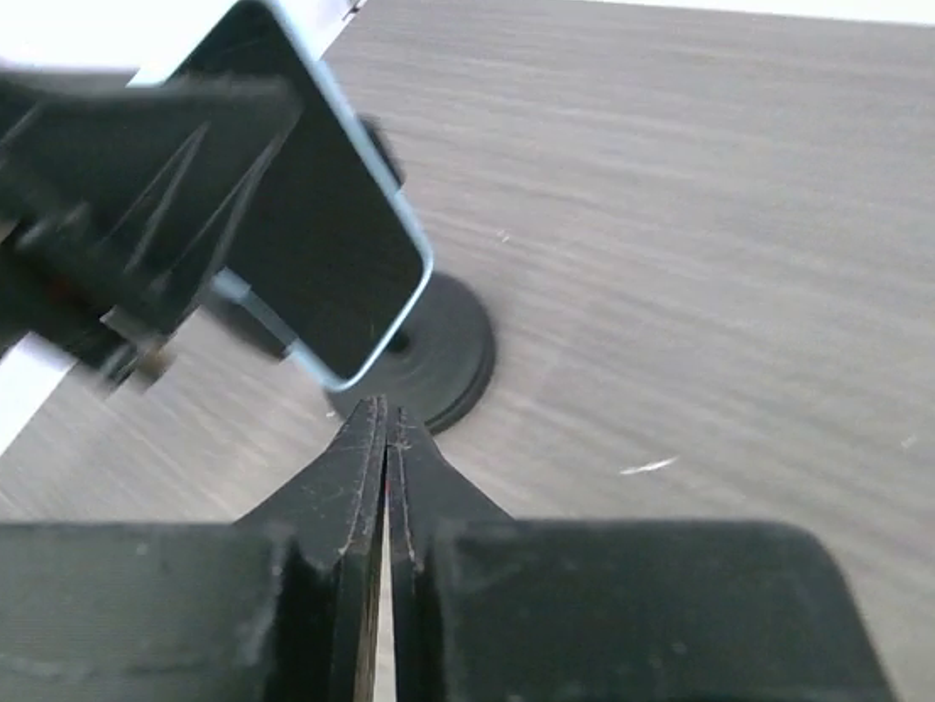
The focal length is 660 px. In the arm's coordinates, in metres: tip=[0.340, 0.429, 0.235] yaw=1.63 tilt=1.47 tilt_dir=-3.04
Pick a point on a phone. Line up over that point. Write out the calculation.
Phone: pixel (328, 264)
Spot straight below the gripper: (560, 615)
Gap right in the picture ≈ -0.044 m
Gap up in the picture ≈ 0.097 m
Picture right, in the arm's axes = (cos(yaw), sin(yaw)) = (cos(1.63), sin(1.63)) = (-0.059, 0.998)
Picture up, in the arm's axes = (-sin(yaw), cos(yaw)) = (-0.998, -0.059)
Move = gap right · picture right + gap up · picture up = -0.044 · (-0.059, 0.998) + 0.097 · (-0.998, -0.059) = (-0.094, -0.050) m
Goal = tip + move = (0.340, 0.429) + (-0.094, -0.050) = (0.246, 0.379) m
Length of the move = √((-0.094)² + (-0.050)²) = 0.106 m
Already lined up (within 0.02 m)? 0.106 ≥ 0.02, so no
